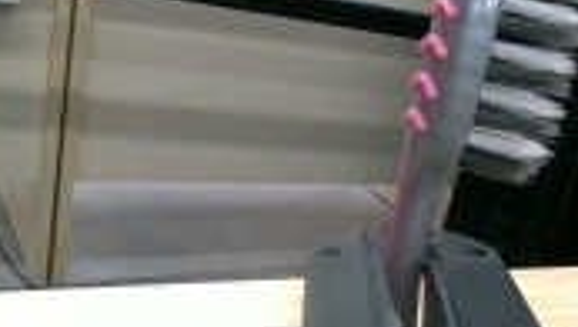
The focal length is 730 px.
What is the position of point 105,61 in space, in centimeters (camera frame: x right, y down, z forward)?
(-34.2, -18.7, 140.9)

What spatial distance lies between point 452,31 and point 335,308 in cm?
3.6

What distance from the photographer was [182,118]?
153.2cm

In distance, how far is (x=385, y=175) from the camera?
1.854 meters

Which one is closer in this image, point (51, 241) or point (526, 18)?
point (526, 18)

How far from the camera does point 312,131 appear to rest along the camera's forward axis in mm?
1694

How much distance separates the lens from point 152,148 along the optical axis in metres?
1.528

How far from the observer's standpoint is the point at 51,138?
55.48 inches

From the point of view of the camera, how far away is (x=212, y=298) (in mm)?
436

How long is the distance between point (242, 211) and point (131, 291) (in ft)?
4.764

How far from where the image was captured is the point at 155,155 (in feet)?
5.056

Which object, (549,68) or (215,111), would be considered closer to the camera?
(549,68)

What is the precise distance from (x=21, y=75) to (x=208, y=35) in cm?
36.0

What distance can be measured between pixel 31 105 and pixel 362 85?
724 mm

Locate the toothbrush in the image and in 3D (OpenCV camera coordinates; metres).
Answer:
(409, 261), at (0.016, 0.013, 0.094)

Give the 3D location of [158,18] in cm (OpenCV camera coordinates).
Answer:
(-24.3, -26.9, 142.0)

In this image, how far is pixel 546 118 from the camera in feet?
0.308
